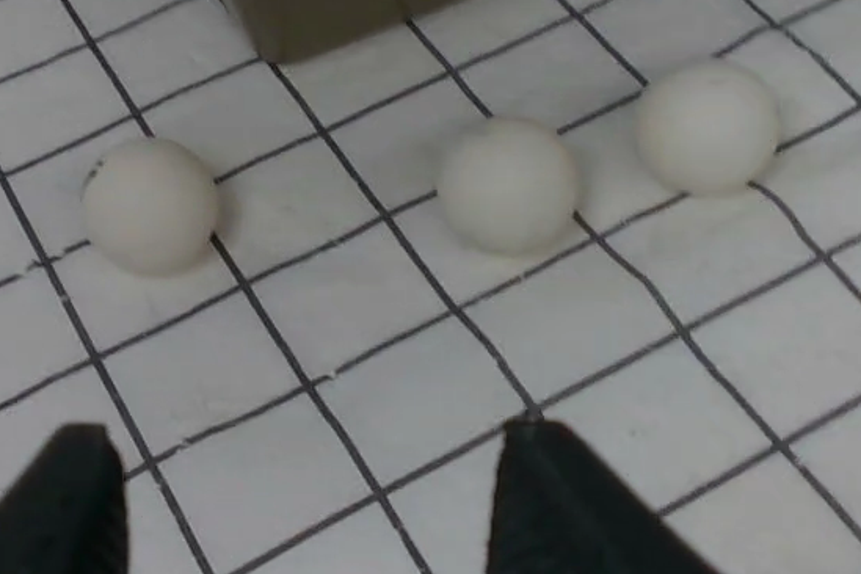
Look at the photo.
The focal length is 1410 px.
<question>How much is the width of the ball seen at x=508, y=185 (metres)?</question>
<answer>0.039</answer>
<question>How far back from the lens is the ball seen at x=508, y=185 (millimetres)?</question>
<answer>390</answer>
